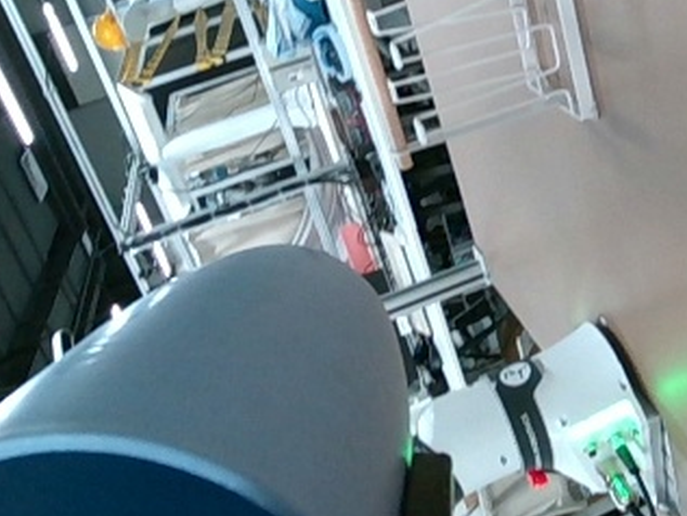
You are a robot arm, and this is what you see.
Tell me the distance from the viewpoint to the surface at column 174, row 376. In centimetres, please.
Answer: 12.7 cm
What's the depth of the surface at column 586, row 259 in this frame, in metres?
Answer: 0.949 m
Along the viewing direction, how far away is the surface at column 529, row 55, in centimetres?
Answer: 84.0 cm
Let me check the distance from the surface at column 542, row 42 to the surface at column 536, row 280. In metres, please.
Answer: 0.527 m
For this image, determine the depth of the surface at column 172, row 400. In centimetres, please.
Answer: 12.2 cm
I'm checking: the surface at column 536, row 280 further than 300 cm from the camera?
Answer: no
